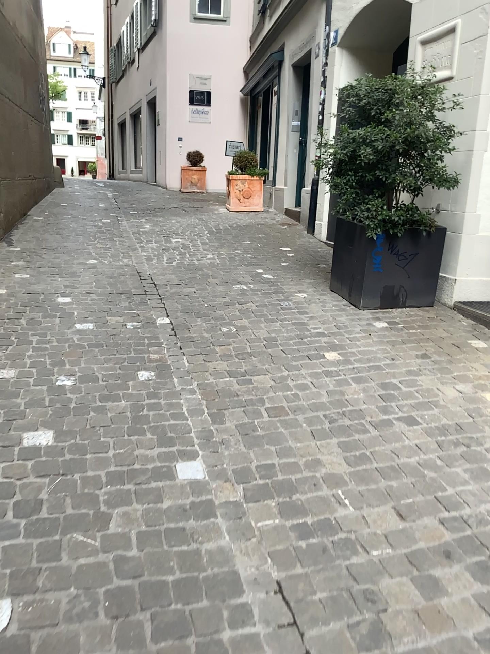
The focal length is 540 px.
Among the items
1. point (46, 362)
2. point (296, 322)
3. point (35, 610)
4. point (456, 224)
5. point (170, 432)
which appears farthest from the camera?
point (456, 224)

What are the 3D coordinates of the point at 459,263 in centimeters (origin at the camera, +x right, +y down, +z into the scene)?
(161, -42, 405)

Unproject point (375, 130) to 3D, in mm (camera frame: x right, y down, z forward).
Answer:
(892, -1287, 3688)

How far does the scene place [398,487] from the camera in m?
2.08

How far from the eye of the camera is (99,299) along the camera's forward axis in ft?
13.1

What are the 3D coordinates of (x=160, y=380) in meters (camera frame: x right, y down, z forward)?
(-0.44, 0.32, 2.85)

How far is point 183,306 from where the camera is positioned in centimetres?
398

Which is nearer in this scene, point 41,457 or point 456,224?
point 41,457

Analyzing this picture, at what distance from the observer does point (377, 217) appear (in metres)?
3.68

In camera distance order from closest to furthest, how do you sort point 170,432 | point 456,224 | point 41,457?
point 41,457 < point 170,432 < point 456,224

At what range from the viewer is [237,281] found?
469cm

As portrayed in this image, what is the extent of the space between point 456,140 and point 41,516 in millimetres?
3637

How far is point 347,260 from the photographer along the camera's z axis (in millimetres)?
4094

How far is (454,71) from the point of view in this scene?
13.0 ft

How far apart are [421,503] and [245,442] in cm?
75

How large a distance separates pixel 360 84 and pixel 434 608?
11.5 ft

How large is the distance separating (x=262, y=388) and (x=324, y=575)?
47.9 inches

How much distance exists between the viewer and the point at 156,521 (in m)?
1.85

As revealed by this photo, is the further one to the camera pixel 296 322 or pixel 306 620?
pixel 296 322

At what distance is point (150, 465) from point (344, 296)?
2.42 meters

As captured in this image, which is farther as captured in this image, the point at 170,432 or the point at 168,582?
the point at 170,432

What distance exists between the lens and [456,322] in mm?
3787

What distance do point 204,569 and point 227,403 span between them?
1.04 metres
